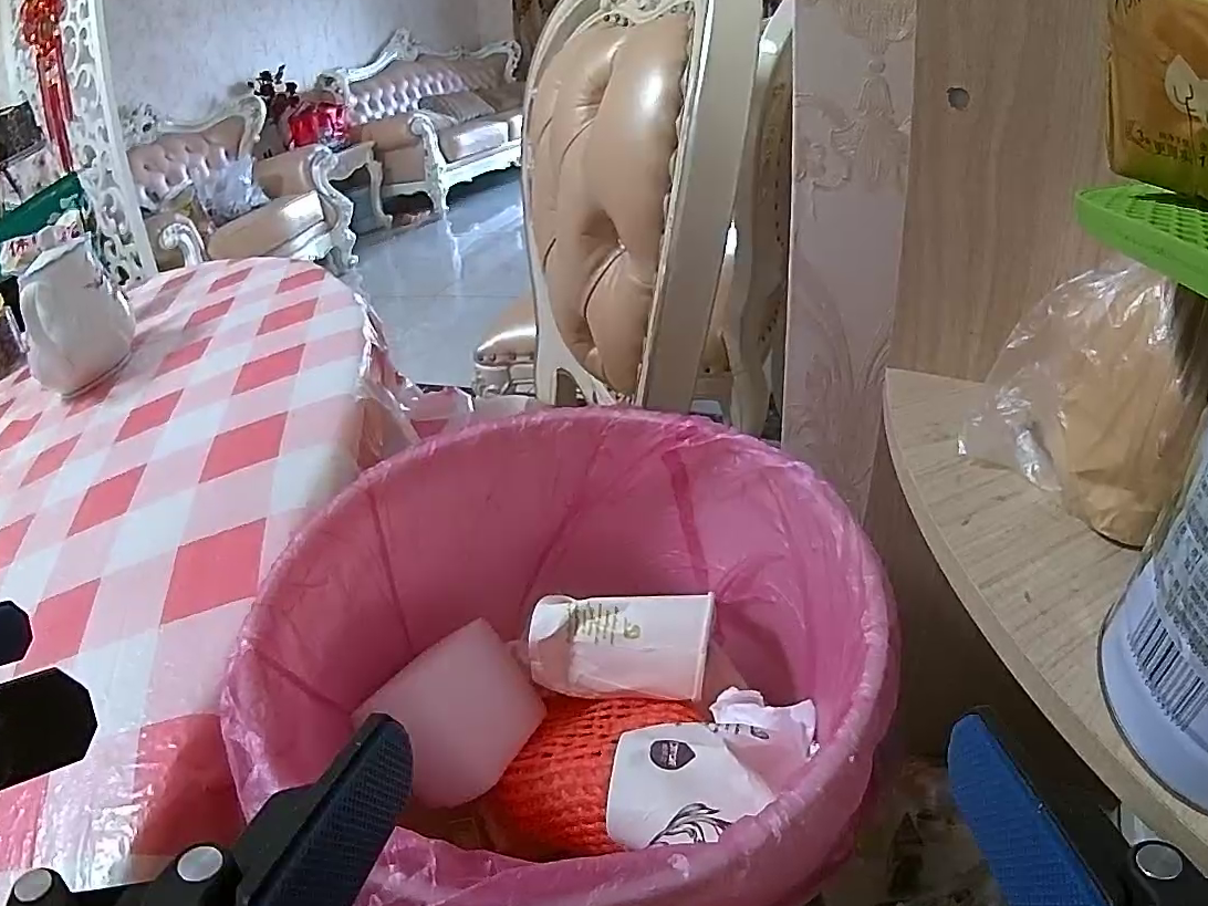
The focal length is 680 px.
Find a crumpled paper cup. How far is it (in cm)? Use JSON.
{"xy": [625, 644], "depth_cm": 30.9}
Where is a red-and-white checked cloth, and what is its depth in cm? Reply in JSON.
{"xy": [126, 468], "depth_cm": 34.3}
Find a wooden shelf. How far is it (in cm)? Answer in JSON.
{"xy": [1009, 570], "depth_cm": 21.3}
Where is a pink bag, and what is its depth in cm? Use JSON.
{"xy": [590, 901], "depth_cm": 14.5}
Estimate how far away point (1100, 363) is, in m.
0.198
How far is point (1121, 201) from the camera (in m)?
0.117
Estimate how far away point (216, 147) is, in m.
2.416
